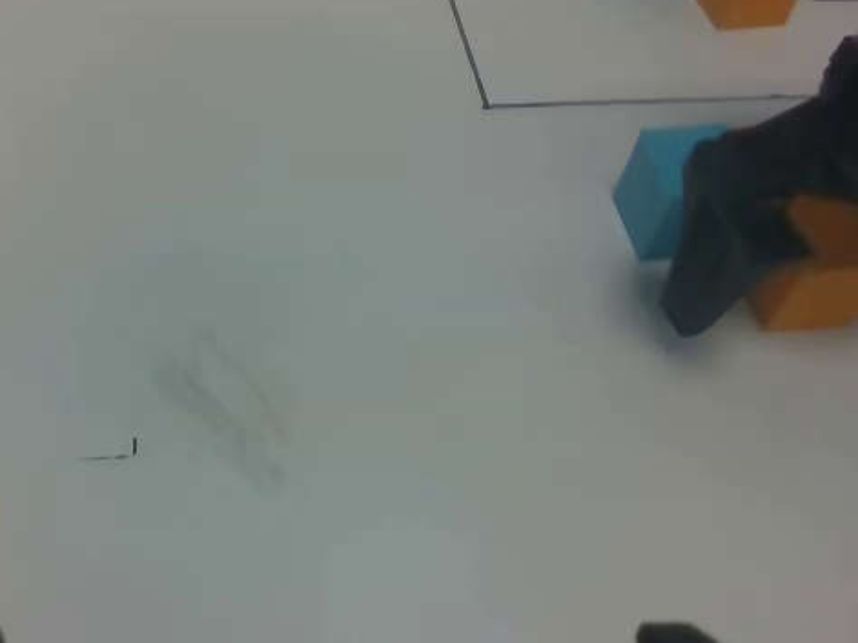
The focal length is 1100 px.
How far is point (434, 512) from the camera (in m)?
0.38
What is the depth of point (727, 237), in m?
0.38
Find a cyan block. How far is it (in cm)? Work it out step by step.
Position in the image: (647, 197)
Endpoints: (634, 246), (684, 129)
Size in the image = sqrt((684 - 634)^2 + (246 - 129)^2) = 127 px
True size ≈ 5.0 cm
Depth = focal length * true size / size in the image = 1100 * 5.0 / 127 = 43.3 cm
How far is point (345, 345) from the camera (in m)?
0.42
